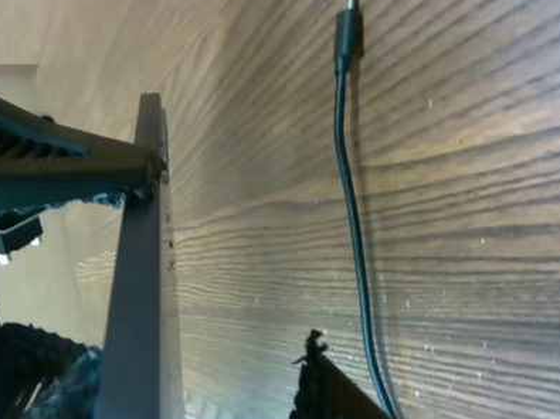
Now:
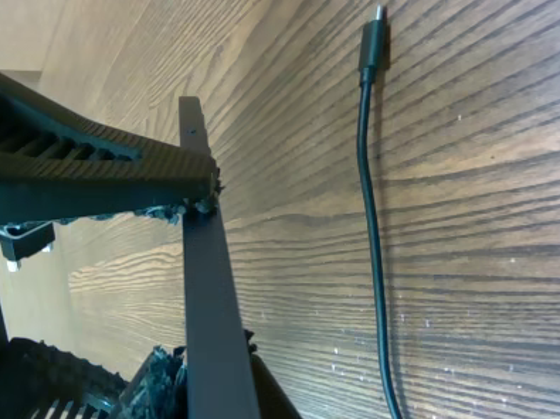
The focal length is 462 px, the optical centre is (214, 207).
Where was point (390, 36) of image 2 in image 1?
[363, 24]
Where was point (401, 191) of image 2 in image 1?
[379, 177]
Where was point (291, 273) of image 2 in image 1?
[281, 259]
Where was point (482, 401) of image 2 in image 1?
[460, 376]
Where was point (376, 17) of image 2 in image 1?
[348, 6]
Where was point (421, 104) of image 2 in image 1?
[394, 90]
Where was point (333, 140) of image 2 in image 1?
[315, 128]
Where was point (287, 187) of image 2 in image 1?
[273, 175]
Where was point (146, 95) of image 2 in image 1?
[138, 86]
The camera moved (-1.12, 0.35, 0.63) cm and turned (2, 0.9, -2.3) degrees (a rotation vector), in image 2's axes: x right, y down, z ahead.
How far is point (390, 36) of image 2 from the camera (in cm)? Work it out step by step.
Same point in image 1: (363, 24)
Lens distortion: small
With the camera's turn undone = (363, 24) rotated by (-2, -0.9, 2.3) degrees = (360, 49)
Parallax in x = 360 - 390 = -30 px
Pixels from centre = 360 - 214 = 146 px
Depth = (focal length × move right - pixels from centre × move ahead) / parallax = (462 × (-1.12) - 146 × 0.63) / (-30) = (-517.44 - 91.98) / (-30) = -609.42 / (-30) = 20.3 cm
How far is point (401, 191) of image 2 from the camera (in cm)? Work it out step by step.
Same point in image 1: (379, 177)
Lens distortion: small
With the camera's turn undone = (379, 177) rotated by (-2, -0.9, 2.3) degrees = (371, 200)
Parallax in x = 371 - 401 = -30 px
Pixels from centre = 371 - 214 = 157 px
Depth = (focal length × move right - pixels from centre × move ahead) / parallax = (462 × (-1.12) - 157 × 0.63) / (-30) = (-517.44 - 98.91) / (-30) = -616.35 / (-30) = 20.5 cm
